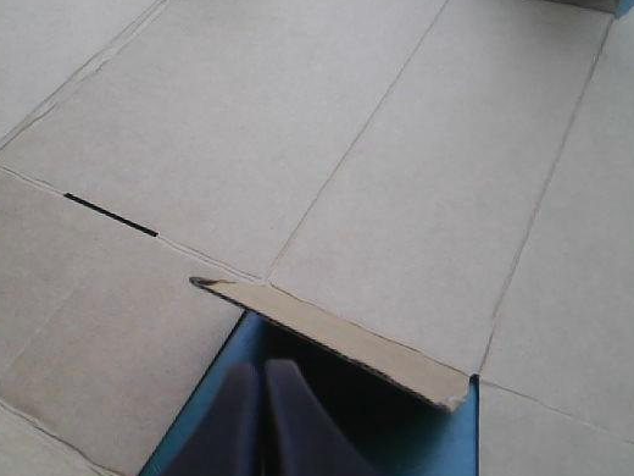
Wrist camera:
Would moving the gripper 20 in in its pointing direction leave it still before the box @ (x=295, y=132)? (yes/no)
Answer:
no
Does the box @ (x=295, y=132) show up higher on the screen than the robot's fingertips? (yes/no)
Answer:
yes
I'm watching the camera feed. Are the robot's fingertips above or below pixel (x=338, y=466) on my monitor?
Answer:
above
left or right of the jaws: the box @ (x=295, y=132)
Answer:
right
